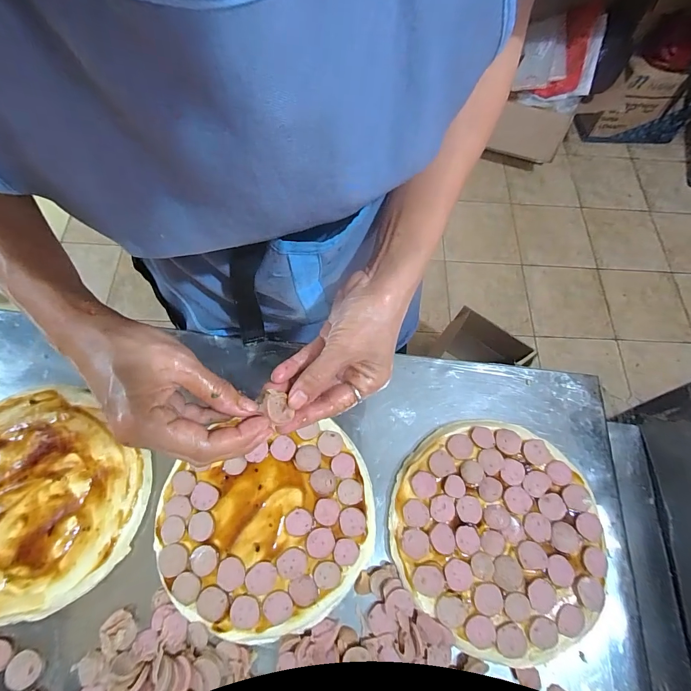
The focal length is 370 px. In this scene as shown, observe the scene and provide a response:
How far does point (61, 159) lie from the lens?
173 mm

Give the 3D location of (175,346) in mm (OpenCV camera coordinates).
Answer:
(-112, 1, 242)

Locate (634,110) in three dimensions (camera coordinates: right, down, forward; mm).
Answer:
(1289, -1045, 1642)

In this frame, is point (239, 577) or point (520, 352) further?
point (520, 352)

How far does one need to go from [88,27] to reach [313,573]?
376 mm

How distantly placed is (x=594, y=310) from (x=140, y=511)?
61.64 inches

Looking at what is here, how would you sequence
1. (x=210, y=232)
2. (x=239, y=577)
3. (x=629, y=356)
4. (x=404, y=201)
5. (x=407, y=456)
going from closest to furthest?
(x=210, y=232) → (x=404, y=201) → (x=239, y=577) → (x=407, y=456) → (x=629, y=356)

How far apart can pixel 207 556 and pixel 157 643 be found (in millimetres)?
79

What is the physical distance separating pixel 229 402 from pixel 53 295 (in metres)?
0.125

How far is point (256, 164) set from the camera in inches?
6.58

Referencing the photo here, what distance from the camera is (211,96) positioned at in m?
0.133

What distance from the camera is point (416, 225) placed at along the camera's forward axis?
27.5 cm

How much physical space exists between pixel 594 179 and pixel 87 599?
7.059 feet

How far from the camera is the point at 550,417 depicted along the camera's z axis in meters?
0.409

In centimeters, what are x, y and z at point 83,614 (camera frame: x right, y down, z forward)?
(-23.4, 24.1, 33.0)

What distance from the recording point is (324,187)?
20.1cm

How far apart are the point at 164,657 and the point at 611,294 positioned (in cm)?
167.8

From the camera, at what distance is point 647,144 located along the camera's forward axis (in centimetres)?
176.9

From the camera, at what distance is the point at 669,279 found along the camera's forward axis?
147.8 cm

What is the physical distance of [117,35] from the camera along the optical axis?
0.119m

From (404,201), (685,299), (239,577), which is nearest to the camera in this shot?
(404,201)

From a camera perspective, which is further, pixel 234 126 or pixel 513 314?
pixel 513 314

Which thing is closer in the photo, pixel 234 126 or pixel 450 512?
pixel 234 126
